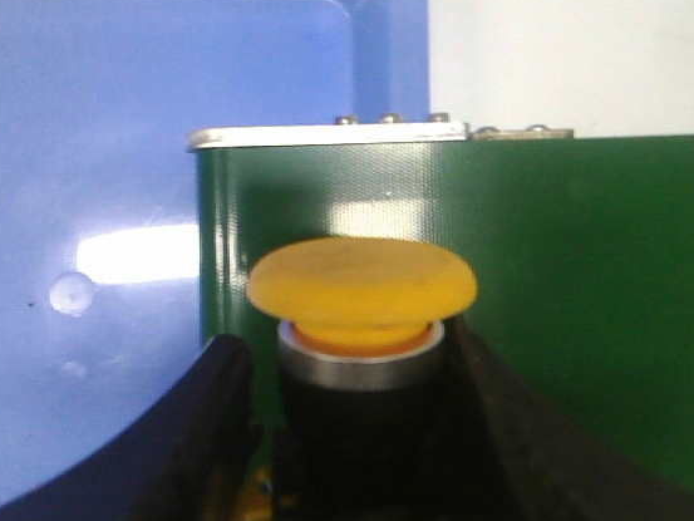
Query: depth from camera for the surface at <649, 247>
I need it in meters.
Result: Approximately 0.193 meters.
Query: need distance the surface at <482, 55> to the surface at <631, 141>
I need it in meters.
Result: Roughly 0.089 meters.
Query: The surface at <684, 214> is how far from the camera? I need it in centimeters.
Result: 19.3 centimeters or so.
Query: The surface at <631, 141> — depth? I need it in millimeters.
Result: It's roughly 191 millimeters from the lens.
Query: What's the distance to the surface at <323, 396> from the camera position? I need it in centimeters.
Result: The surface at <323, 396> sits about 10.5 centimeters away.
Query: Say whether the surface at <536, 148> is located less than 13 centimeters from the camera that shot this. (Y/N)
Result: N
